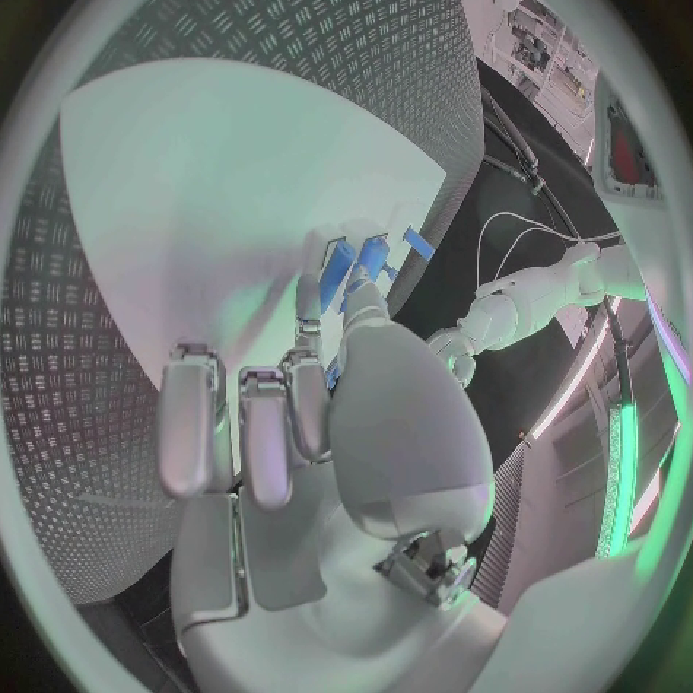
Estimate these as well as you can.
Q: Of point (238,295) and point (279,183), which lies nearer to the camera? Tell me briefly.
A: Between point (279,183) and point (238,295), the nearer to the camera turns out to be point (279,183).
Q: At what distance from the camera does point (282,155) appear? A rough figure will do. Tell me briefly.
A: Measured from the camera, point (282,155) is 7 cm away.
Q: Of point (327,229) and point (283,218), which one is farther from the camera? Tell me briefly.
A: Of point (283,218) and point (327,229), the one sitting further away is point (327,229).
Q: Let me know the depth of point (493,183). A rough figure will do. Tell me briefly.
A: Point (493,183) is at a depth of 47 cm.
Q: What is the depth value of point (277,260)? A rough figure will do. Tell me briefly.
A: From the lens, point (277,260) is about 11 cm away.
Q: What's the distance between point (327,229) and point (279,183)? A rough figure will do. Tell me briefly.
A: The distance of point (327,229) from point (279,183) is about 5 cm.
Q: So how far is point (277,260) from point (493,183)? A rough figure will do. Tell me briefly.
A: Measured point to point, point (277,260) and point (493,183) are 76 cm apart.
